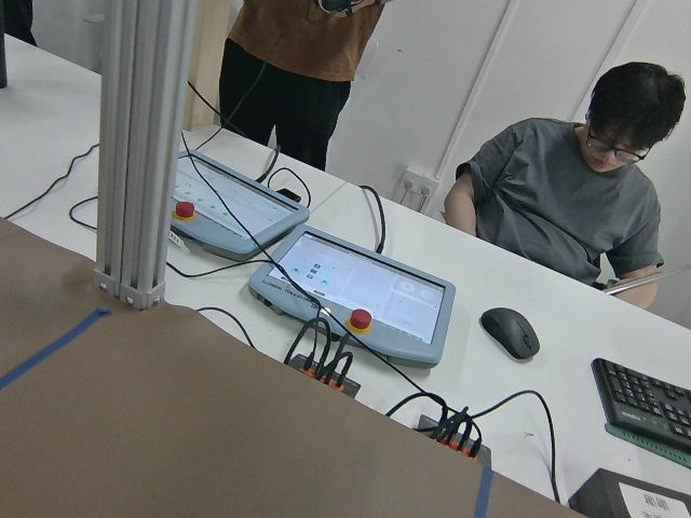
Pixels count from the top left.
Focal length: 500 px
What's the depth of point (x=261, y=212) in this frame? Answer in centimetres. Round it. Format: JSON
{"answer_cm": 88}
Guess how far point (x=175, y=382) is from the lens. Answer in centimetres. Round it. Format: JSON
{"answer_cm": 45}
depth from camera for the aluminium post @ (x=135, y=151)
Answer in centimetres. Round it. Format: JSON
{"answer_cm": 42}
